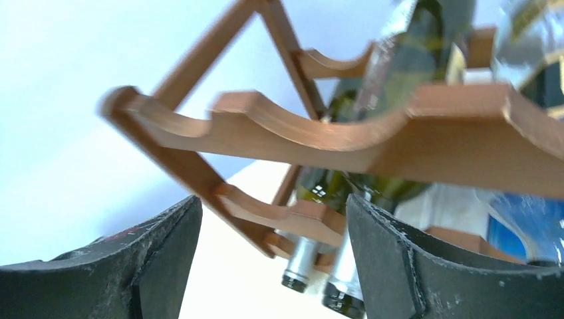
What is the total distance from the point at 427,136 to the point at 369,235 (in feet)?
0.15

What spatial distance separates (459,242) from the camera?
0.546 ft

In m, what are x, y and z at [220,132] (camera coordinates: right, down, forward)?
(-0.033, -0.015, 0.153)

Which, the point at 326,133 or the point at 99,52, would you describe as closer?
the point at 326,133

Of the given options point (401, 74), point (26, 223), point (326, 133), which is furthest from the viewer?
point (26, 223)

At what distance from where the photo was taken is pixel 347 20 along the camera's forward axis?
0.47 metres

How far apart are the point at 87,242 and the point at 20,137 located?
0.808 feet

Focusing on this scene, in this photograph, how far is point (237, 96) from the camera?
0.454 feet

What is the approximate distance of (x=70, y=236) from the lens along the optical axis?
52.9cm

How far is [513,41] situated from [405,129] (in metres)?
0.18

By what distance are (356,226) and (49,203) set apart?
54.3 cm

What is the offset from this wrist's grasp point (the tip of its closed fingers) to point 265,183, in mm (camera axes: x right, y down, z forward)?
(-22, 14, 314)

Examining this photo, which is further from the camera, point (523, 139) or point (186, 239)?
point (186, 239)

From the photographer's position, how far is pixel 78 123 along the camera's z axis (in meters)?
0.41

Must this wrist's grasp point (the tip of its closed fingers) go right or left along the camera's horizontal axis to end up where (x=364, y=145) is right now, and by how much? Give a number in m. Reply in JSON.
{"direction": "right", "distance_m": 0.036}

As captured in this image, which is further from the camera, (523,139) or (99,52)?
(99,52)

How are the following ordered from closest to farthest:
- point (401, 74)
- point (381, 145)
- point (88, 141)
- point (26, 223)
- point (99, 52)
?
point (381, 145) < point (401, 74) < point (99, 52) < point (88, 141) < point (26, 223)

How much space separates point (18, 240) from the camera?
49.3cm

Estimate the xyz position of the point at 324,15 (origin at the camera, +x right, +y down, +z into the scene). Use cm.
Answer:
(6.6, -23.0, 45.2)

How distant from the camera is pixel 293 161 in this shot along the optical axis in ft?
0.47

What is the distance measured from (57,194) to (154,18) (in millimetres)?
330

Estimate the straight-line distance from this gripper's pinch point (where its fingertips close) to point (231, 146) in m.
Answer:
0.04

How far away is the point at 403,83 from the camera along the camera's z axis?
0.21 metres

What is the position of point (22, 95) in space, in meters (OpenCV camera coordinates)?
(-0.337, -0.086, 0.368)

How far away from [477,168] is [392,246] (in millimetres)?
39

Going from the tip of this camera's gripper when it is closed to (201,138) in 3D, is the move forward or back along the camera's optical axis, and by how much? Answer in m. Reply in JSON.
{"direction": "forward", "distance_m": 0.020}

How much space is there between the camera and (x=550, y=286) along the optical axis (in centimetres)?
4.2
